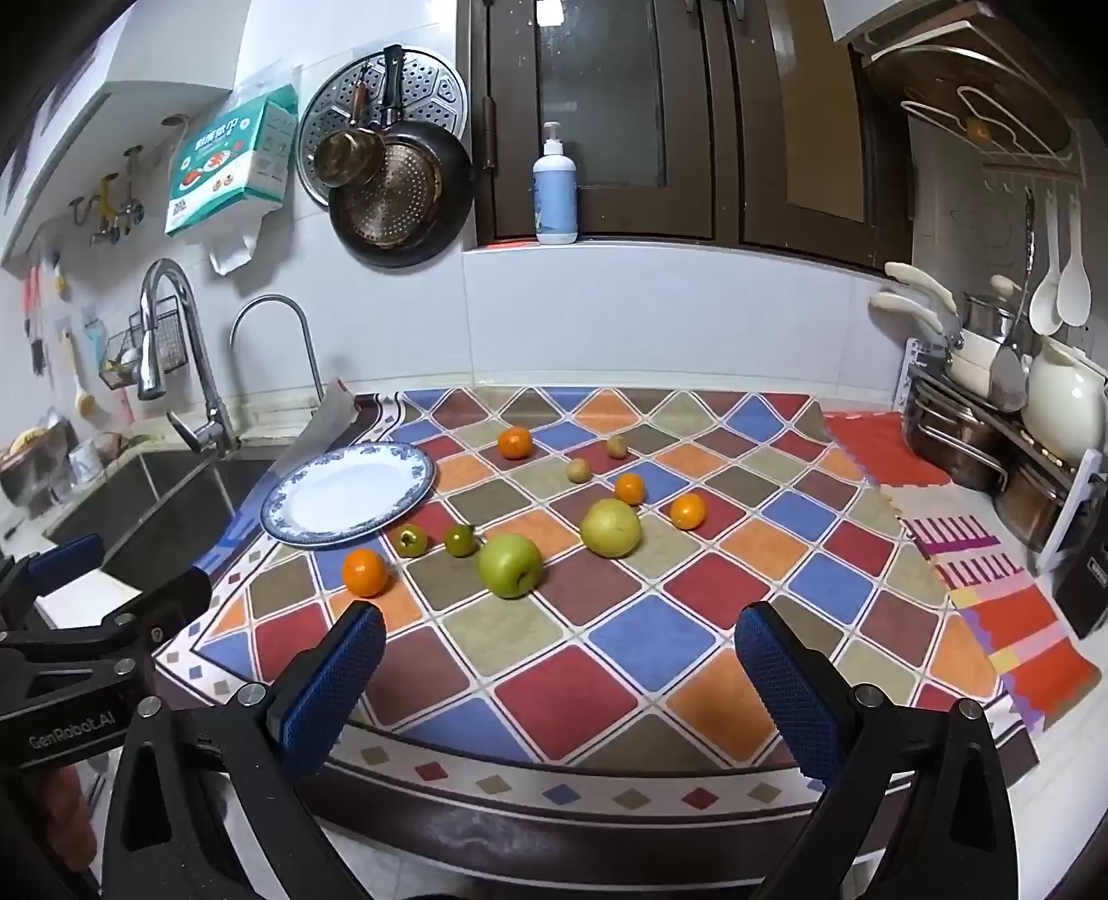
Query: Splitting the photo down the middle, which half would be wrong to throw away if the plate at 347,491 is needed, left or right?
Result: left
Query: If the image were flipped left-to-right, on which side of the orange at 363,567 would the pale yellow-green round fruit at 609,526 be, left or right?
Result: left
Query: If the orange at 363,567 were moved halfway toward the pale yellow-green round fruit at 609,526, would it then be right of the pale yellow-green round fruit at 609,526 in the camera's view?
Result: no
